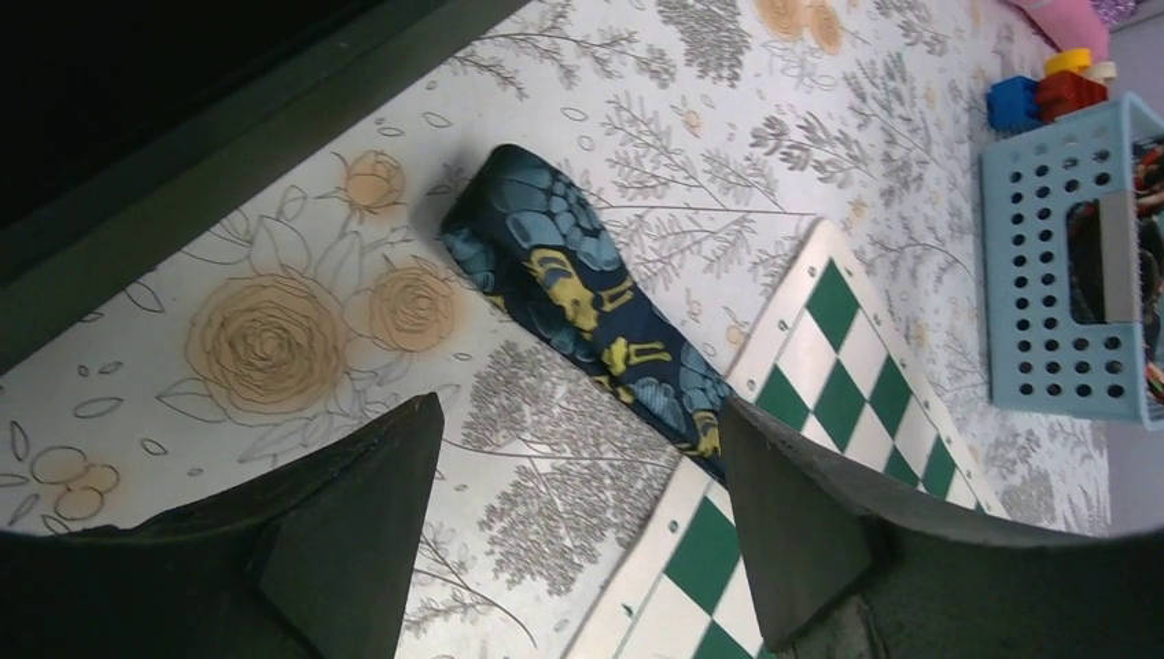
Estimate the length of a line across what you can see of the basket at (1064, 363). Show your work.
Actual size: about 19.7 cm
Edge pixels: (1072, 113), (1072, 415)
Size in pixels = 415 - 113 = 302 px
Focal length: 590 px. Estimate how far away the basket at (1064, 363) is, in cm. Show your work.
Distance from the camera = focal length * actual size / size in pixels = 590 * 19.7 / 302 = 38.5 cm
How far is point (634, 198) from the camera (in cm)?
23.7
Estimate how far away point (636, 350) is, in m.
0.213
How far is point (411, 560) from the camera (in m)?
0.123
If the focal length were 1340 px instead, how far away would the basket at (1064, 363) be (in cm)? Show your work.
Distance from the camera = focal length * actual size / size in pixels = 1340 * 19.7 / 302 = 87.4 cm
